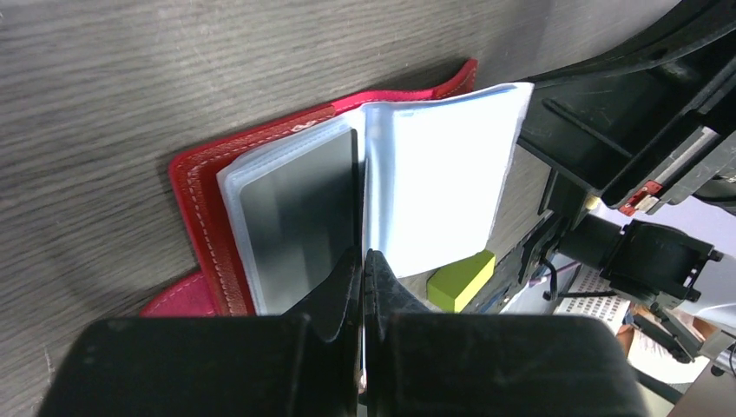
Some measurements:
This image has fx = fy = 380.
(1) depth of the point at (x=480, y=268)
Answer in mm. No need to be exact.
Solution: 267 millimeters
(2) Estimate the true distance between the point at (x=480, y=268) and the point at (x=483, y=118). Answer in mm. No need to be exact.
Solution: 137 millimeters
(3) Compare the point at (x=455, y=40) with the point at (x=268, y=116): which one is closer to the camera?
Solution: the point at (x=268, y=116)
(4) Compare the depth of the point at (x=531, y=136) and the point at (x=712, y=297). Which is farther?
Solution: the point at (x=712, y=297)
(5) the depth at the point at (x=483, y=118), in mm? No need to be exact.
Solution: 160 millimeters
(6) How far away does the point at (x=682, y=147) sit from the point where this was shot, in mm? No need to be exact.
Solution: 163 millimeters
